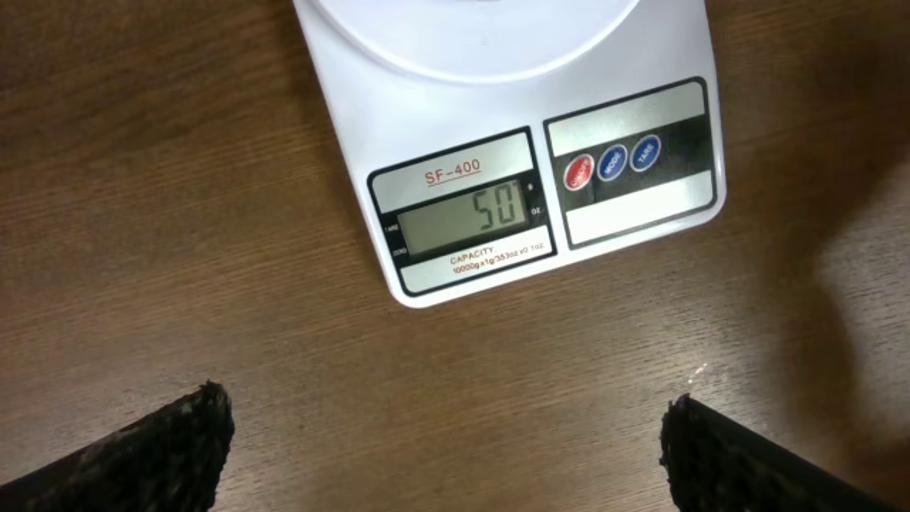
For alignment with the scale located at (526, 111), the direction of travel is right.
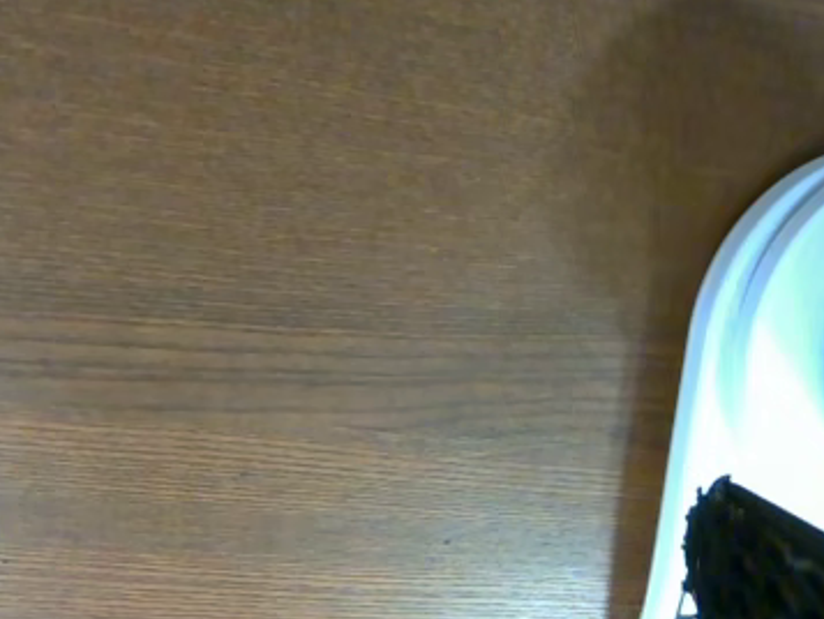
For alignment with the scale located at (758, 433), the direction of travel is right.
